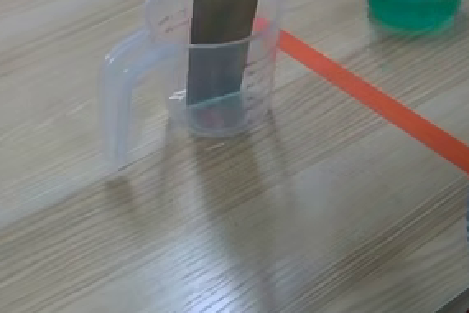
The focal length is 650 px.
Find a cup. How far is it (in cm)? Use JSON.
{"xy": [216, 84], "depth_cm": 41.0}
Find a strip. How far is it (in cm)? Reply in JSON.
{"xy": [371, 96], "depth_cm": 46.3}
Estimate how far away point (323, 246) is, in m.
0.372
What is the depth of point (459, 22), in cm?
51.7
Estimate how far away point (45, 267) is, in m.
0.383
